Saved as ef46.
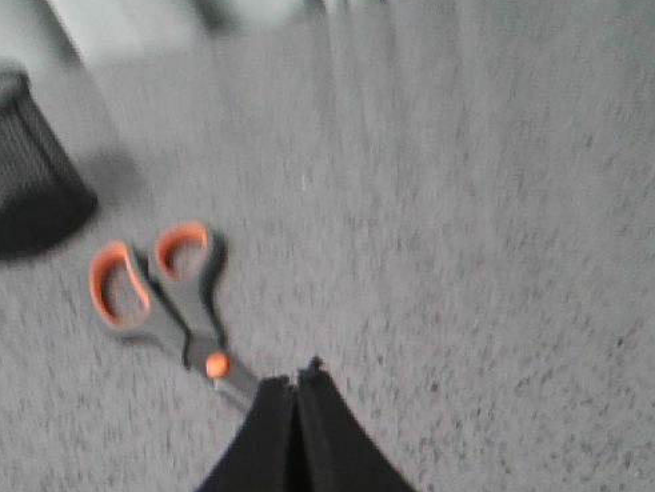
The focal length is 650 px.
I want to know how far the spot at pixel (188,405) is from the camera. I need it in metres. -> 0.29 m
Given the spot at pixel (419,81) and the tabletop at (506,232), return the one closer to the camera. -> The tabletop at (506,232)
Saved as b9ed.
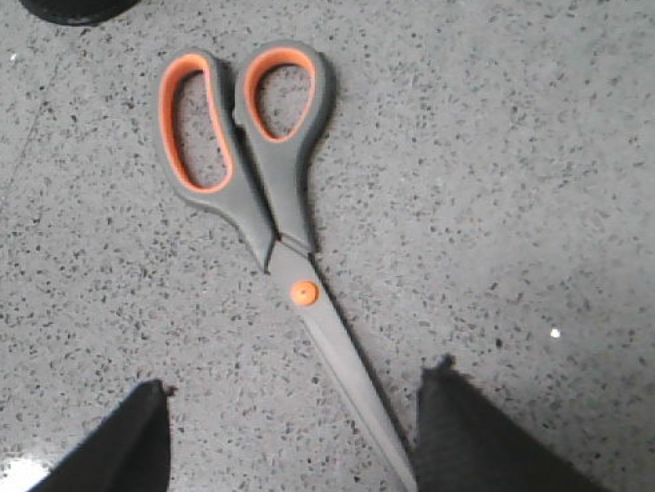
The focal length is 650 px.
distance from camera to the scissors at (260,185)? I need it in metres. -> 0.26 m
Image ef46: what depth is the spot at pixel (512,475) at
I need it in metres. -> 0.23 m
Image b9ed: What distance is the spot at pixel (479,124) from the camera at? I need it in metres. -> 0.26 m
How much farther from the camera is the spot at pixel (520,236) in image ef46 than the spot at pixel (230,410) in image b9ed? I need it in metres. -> 0.07 m
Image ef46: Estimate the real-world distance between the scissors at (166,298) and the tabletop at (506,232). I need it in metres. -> 0.17 m
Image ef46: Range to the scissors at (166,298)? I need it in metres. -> 0.33 m
